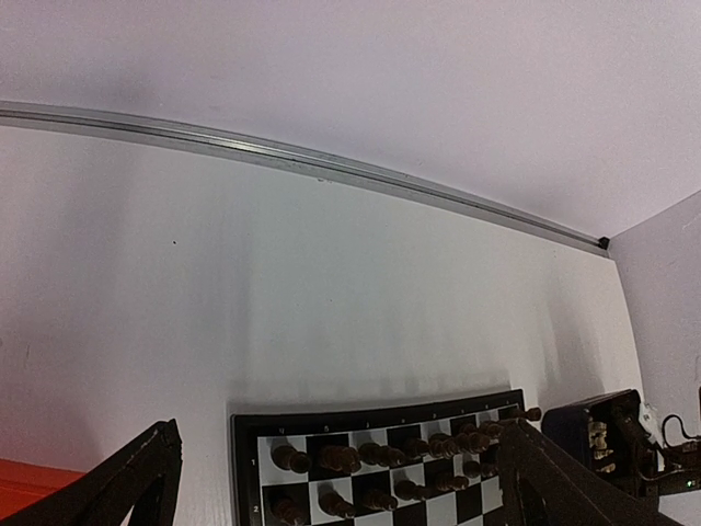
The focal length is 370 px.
Using the gripper's own axes, the move from the fingertips to the board at (261, 481) is fifty millimetres left, one hundred twenty-five millimetres down and sixty millimetres forward.
